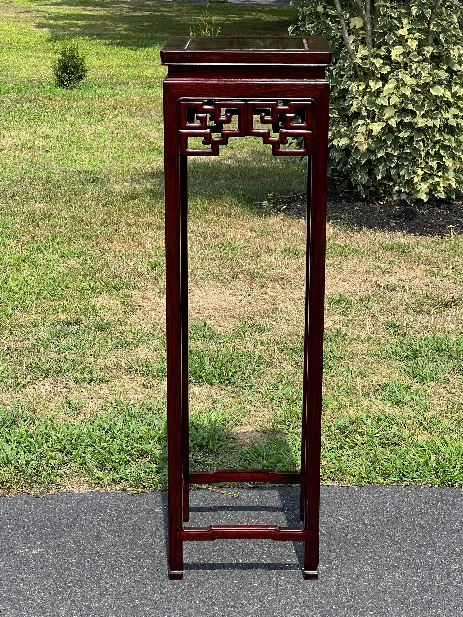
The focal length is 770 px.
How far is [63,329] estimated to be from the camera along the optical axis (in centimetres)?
446

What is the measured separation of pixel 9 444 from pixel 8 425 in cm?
19

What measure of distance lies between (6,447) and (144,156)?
603 cm

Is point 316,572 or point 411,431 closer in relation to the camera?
point 316,572

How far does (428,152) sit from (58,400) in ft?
12.3

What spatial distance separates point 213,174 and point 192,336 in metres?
3.85

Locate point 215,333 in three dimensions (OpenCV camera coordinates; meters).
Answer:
(-0.09, 0.14, 4.42)

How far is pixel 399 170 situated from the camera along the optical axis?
612 centimetres

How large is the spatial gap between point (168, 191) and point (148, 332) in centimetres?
227

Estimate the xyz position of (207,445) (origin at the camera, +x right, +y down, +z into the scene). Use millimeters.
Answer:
(-104, 598, 3348)

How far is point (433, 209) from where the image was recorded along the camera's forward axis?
20.7 feet

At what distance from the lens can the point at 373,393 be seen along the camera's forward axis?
376 centimetres

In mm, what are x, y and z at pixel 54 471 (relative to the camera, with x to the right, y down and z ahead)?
(-721, 666, 3127)

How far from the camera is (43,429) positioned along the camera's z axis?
338 cm

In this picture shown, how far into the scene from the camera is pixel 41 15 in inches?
941

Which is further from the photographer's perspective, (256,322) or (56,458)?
(256,322)

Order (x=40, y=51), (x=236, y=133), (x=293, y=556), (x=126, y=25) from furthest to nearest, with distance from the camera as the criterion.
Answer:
(x=126, y=25) > (x=40, y=51) > (x=293, y=556) > (x=236, y=133)

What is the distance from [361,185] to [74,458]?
13.1ft

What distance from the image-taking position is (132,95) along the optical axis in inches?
475

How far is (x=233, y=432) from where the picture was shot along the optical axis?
3451mm

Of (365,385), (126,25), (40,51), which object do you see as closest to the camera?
(365,385)

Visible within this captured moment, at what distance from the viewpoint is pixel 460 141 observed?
6078 millimetres

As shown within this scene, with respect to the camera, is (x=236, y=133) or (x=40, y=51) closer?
(x=236, y=133)
